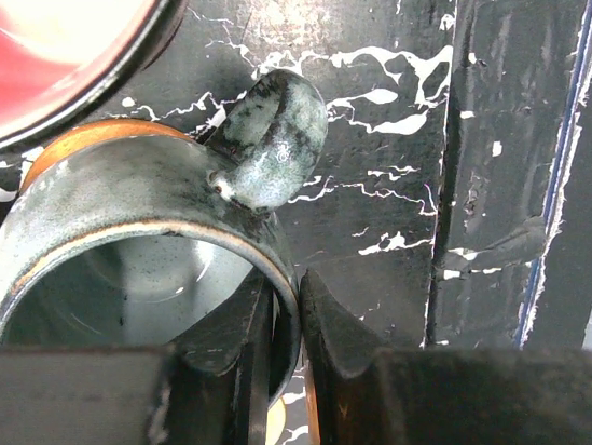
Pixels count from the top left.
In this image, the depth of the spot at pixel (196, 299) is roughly 17.2 centimetres.
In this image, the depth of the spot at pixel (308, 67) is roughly 18.1 centimetres.
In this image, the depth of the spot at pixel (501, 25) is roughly 19.6 centimetres.
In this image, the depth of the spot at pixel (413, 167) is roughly 21.4 centimetres.
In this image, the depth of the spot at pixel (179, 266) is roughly 17.0 centimetres.
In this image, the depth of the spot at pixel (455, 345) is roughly 27.8 centimetres.
